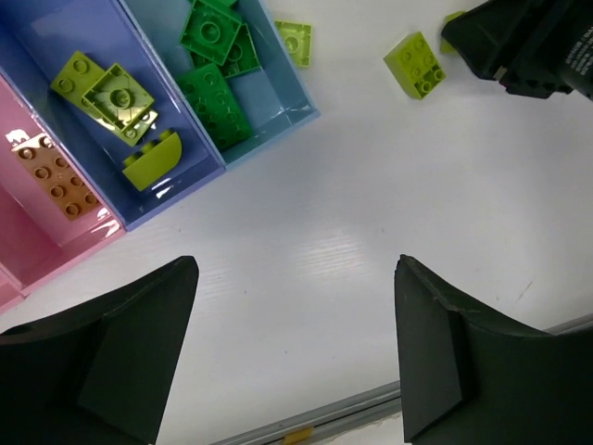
distance from camera to the surface at (275, 369)?
A: 83 centimetres
B: 26 centimetres
C: 38 centimetres
D: 56 centimetres
=> C
what is distance of the surface at (66, 404) to the camera
A: 7 centimetres
B: 11 centimetres
C: 16 centimetres
=> A
Estimate the distance between the camera and the surface at (15, 245).
A: 61 centimetres
B: 96 centimetres
C: 38 centimetres
D: 24 centimetres
=> D
Depth to the surface at (542, 261), please.
A: 29 centimetres
B: 45 centimetres
C: 70 centimetres
=> B
